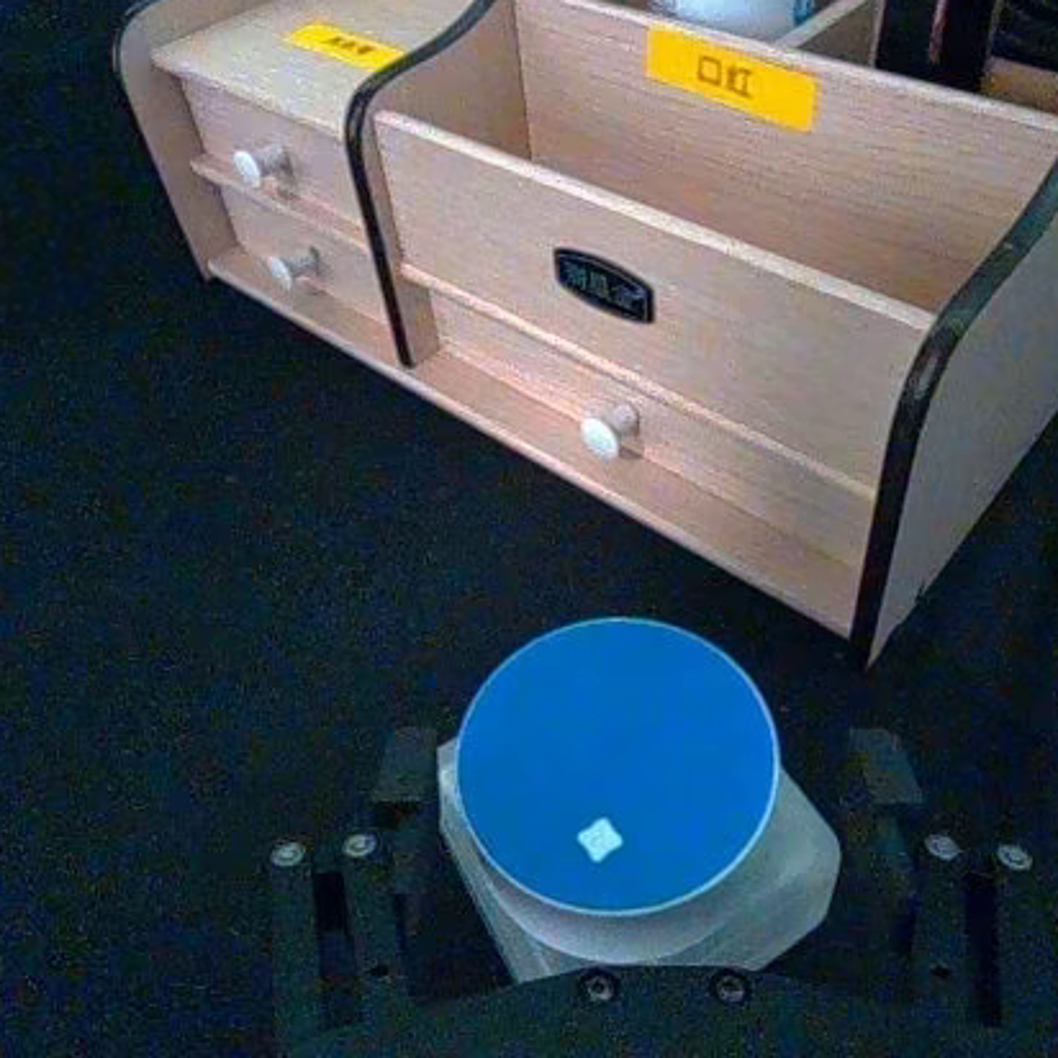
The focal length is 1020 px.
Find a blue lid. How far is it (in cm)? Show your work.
Location: (615, 743)
Edges: (458, 766), (776, 766)
Size in pixels = 776 − 458 = 318 px
Real size ≈ 5.1 cm
Depth = focal length × real size / size in pixels = 1020 × 5.1 / 318 = 16.4 cm
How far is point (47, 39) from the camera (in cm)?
55.6
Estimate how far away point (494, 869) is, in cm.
15.7
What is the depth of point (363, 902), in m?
0.126
